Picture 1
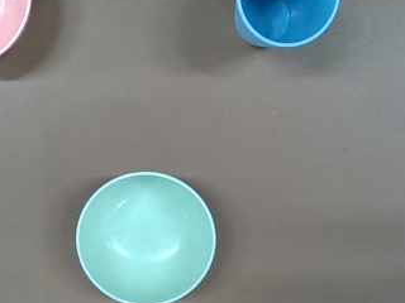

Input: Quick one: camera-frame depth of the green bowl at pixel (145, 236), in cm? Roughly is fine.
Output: 52
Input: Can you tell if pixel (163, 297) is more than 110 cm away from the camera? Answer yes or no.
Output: No.
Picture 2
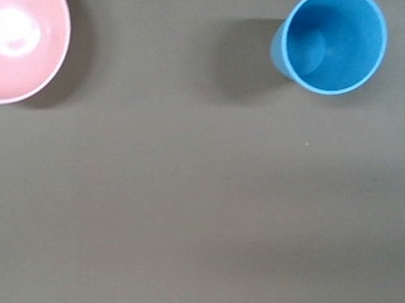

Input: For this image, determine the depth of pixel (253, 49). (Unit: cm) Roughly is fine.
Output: 51
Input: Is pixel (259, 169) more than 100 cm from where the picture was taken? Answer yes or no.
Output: No.
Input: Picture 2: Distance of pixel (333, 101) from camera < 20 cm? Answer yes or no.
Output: No.
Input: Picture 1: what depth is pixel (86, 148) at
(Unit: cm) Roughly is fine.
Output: 51
